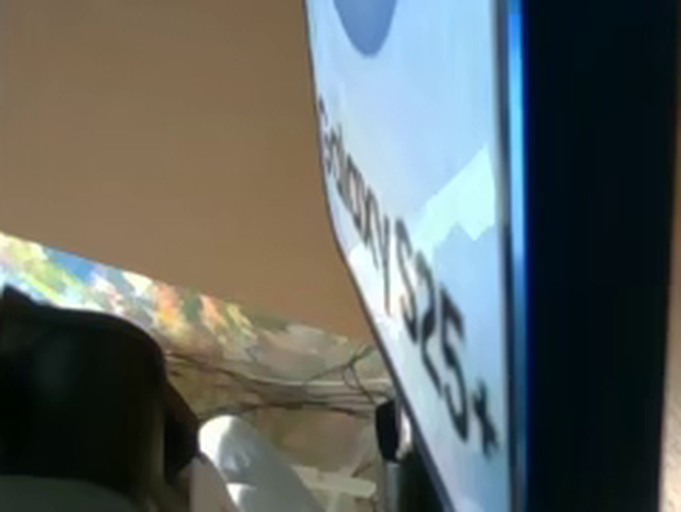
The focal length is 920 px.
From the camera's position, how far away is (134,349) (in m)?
0.346

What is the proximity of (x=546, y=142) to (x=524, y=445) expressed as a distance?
15mm

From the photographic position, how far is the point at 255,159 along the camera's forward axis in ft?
2.961

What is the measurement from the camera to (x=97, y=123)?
869 mm

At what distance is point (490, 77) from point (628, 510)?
0.023 metres

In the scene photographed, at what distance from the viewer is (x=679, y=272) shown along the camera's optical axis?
0.564 m

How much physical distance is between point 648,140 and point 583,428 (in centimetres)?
1.5

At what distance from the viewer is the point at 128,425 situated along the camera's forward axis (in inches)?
12.66

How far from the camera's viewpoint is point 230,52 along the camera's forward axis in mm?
851

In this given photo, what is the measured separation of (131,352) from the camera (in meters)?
0.345

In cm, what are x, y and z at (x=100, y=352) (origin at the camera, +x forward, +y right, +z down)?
(33.6, -8.4, 3.4)

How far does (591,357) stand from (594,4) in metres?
0.016

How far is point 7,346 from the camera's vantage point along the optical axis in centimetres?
32.9

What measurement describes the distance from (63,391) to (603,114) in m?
0.303

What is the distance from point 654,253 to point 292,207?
89.1cm

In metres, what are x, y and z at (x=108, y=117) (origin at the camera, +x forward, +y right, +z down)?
(0.869, -0.211, -0.128)

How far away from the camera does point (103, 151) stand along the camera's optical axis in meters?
0.883

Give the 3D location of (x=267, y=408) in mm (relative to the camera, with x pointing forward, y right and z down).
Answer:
(2784, -212, 457)
